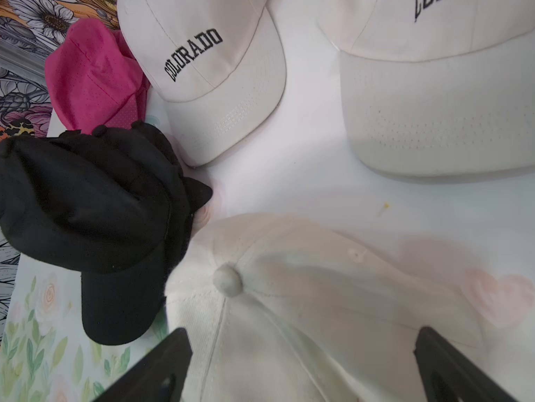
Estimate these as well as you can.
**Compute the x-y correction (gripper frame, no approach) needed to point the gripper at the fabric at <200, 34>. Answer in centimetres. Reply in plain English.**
The alignment correction needed for the fabric at <200, 34> in the gripper frame is 10.5 cm to the left and 12.3 cm up.

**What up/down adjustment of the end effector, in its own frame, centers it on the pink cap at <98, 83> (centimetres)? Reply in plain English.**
The up/down offset of the pink cap at <98, 83> from the tool axis, in the gripper's frame, is 8.0 cm up.

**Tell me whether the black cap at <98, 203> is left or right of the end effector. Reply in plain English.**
To center on the black cap at <98, 203>, the arm must translate left.

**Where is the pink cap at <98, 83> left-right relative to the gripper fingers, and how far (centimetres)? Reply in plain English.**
Relative to the jaws, the side-to-side position of the pink cap at <98, 83> is 29.1 cm to the left.

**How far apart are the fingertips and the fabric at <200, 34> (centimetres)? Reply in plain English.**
Distance from the claw tips to the fabric at <200, 34> is estimated at 27.1 cm.

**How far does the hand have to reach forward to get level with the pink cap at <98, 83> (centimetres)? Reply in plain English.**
The forward offset of the pink cap at <98, 83> from the gripper's fingertips along the approach axis is 29.9 cm.

